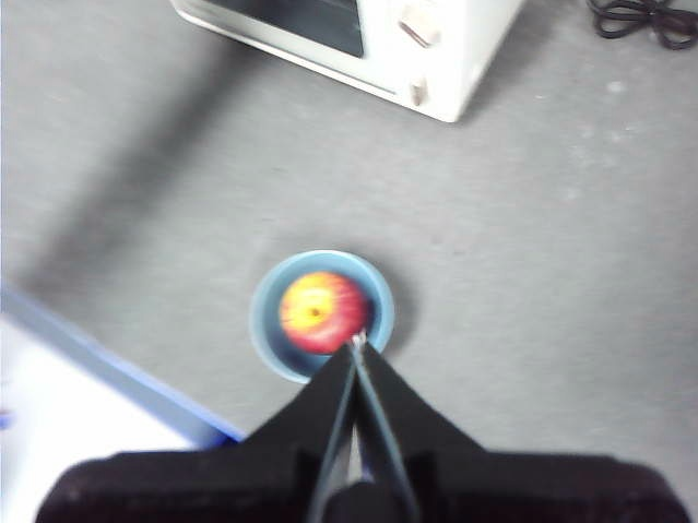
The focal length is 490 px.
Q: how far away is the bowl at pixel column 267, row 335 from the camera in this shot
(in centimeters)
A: 44.2
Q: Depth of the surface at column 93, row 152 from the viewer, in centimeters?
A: 58.9
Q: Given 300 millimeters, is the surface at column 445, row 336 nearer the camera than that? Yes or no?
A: No
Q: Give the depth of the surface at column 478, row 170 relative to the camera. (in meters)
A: 0.518
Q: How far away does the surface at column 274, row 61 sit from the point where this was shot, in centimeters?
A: 60.0
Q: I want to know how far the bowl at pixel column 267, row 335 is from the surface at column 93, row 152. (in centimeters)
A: 33.5
